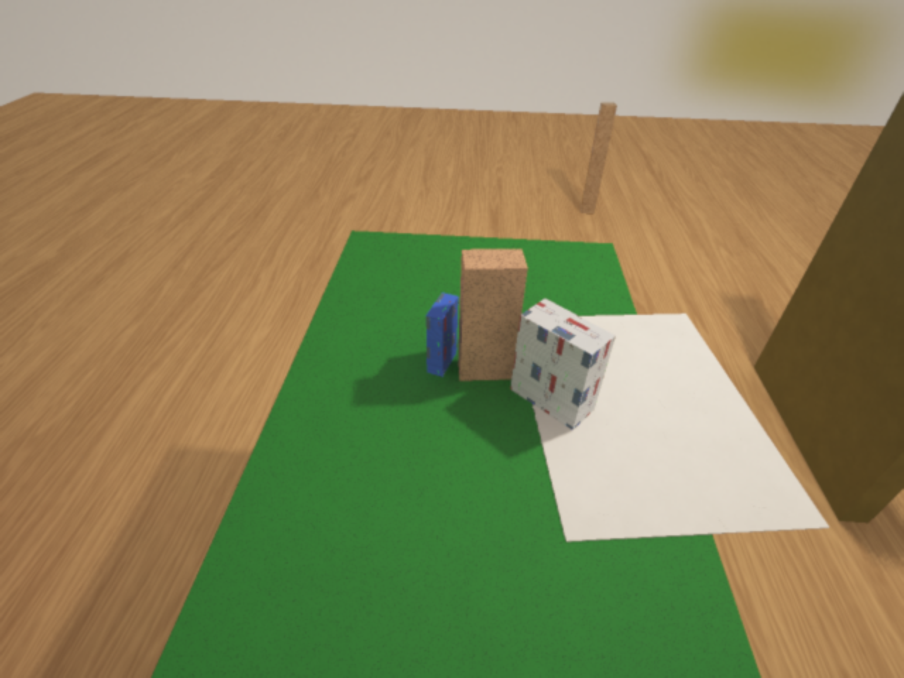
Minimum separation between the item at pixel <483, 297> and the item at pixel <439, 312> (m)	0.008
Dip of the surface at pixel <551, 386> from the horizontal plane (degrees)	90
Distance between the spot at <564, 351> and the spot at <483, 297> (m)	0.135
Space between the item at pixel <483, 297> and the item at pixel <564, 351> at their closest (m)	0.013
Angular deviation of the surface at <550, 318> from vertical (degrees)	90
